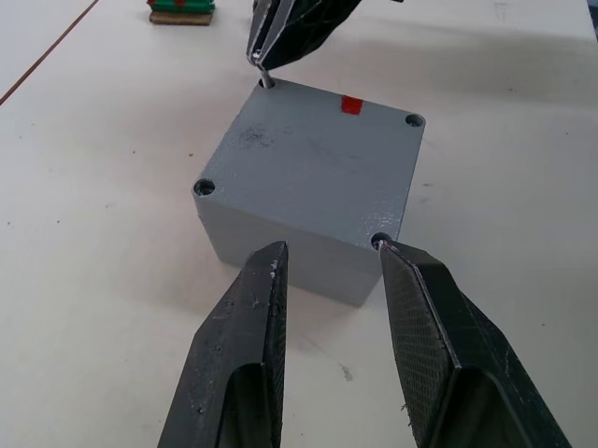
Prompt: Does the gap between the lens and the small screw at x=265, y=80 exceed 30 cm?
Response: No.

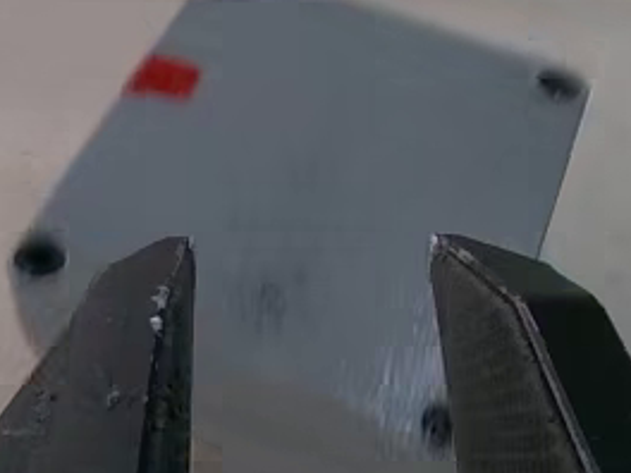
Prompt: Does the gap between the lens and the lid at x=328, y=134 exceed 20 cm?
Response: No.

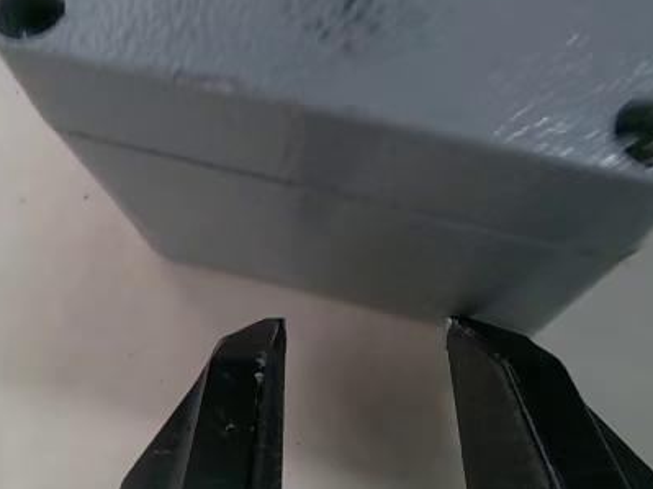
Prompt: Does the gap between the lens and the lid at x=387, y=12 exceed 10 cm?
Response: No.

